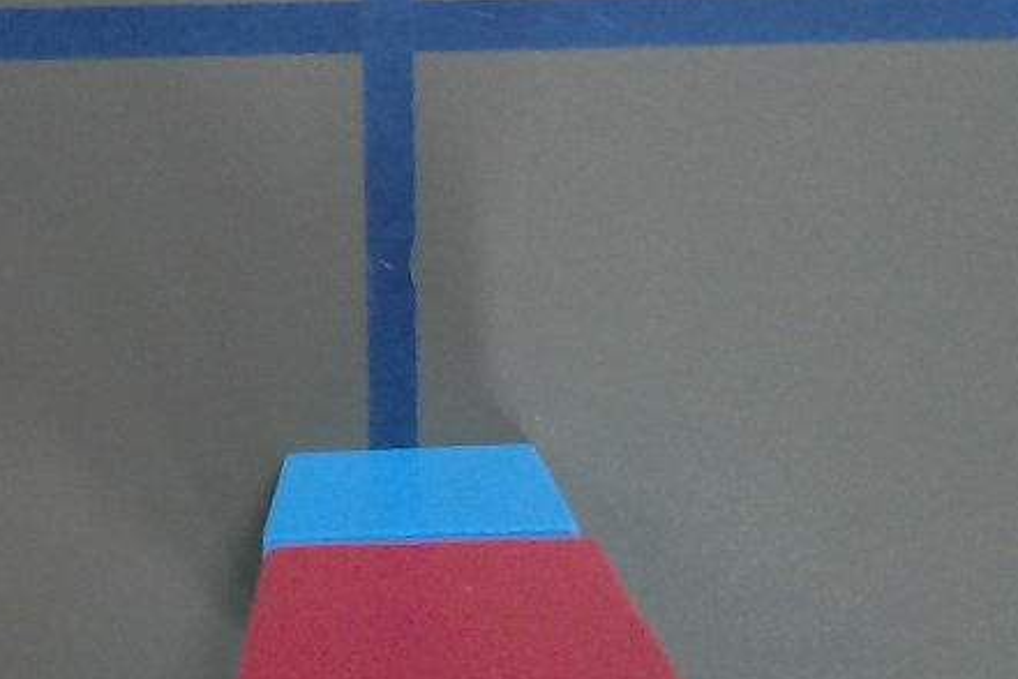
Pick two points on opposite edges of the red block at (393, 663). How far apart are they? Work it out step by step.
True span ≈ 4.9 cm
Opposite edges: (243, 663), (668, 663)
Span in pixels = 668 − 243 = 425 px
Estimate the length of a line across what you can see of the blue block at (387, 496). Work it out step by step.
True span ≈ 4.9 cm
Opposite edges: (273, 502), (557, 489)
Span in pixels = √((557 − 273)² + (502 − 489)²) = 284 px
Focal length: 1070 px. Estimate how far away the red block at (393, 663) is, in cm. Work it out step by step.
Distance = focal length × true span ÷ span in pixels = 1070 × 4.9 ÷ 425 = 12.3 cm
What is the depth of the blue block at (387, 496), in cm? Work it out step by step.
Distance = focal length × true span ÷ span in pixels = 1070 × 4.9 ÷ 284 = 18.5 cm
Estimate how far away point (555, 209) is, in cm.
21.2
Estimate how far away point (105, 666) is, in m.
0.221
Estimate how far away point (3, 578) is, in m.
0.220
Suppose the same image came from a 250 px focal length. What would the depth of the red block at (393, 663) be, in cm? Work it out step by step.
Distance = focal length × true span ÷ span in pixels = 250 × 4.9 ÷ 425 = 2.9 cm
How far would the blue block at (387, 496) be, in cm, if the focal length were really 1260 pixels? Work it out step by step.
Distance = focal length × true span ÷ span in pixels = 1260 × 4.9 ÷ 284 = 21.7 cm
